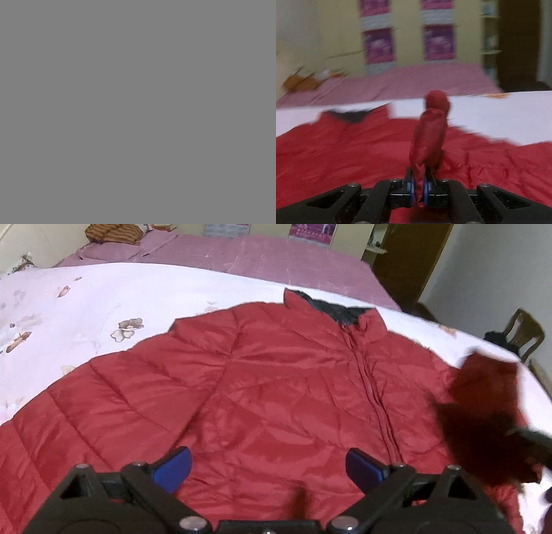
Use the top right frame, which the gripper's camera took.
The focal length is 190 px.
[request] Distance of the spot at [411, 69] relative to the spot at [434, 201]? I need it in m.
[reply] approx. 1.78 m
[request] Is the spot at [393, 6] less than 4 m away from where the picture was taken? Reply YES or NO.
[reply] YES
[request] Depth estimate for the spot at [473, 7], please. I need it in m.
[reply] approx. 1.96 m
[request] What depth does the camera see the spot at [411, 69] at? I need it in m.
[reply] approx. 1.81 m
[request] What is the true 3D distance from the spot at [305, 211] to the spot at [452, 55]? I need it in m.
[reply] approx. 2.38 m
[request] Tell me how far it is between the spot at [334, 74] and the spot at [393, 6]. I need it in m.
[reply] approx. 1.12 m
[request] Ranking the spot at [334, 74] and the spot at [305, 211] by distance from the camera, which comes out farther?
[reply] the spot at [334, 74]
